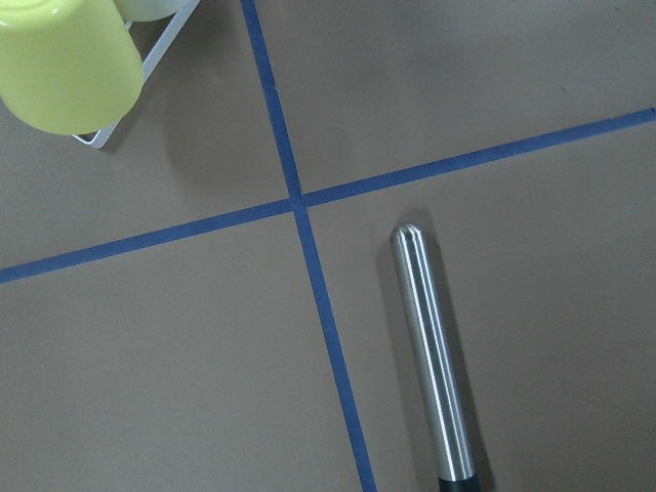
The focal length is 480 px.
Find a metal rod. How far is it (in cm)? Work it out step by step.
Position in the image: (441, 400)
Opposite edges: (416, 362), (448, 355)
Size in the image = sqrt((448 - 416)^2 + (362 - 355)^2) = 33 px
Physical size ≈ 2.2 cm
Distance from the camera = focal length * physical size / size in the image = 480 * 2.2 / 33 = 32.0 cm
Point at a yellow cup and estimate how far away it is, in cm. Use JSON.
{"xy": [72, 69], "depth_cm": 22.1}
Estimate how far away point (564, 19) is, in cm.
34.2
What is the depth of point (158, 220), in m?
0.34
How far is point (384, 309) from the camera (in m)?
0.34
